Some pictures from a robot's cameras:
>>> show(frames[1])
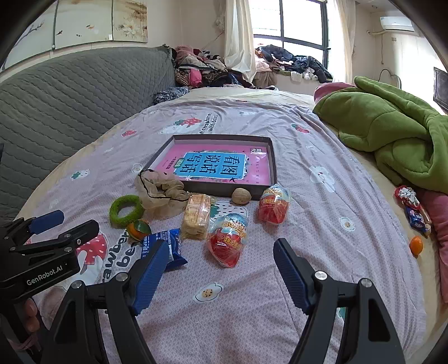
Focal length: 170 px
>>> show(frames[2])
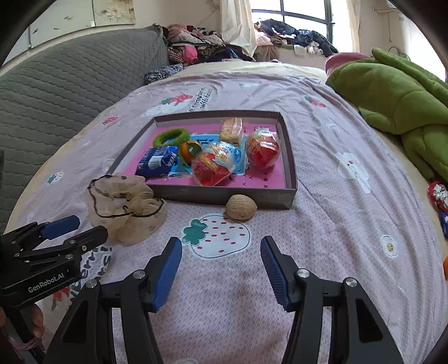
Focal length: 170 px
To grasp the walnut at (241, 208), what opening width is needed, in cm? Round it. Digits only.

3

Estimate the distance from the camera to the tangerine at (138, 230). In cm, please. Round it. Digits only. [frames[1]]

25

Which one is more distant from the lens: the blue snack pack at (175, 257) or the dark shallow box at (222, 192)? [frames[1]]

dark shallow box

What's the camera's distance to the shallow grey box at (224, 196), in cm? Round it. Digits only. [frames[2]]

21

